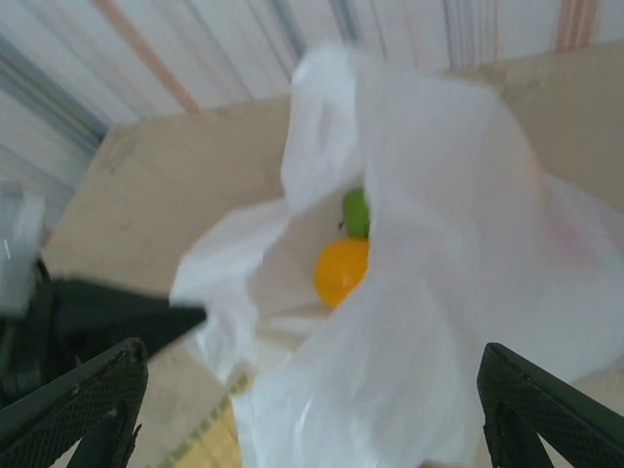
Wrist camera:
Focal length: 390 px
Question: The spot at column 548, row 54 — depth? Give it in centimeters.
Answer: Around 48.9cm.

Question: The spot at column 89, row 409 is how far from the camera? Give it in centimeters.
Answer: Around 7.2cm.

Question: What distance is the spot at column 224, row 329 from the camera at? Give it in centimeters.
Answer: Around 24.7cm.

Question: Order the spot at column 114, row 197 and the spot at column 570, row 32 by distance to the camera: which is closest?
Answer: The spot at column 570, row 32.

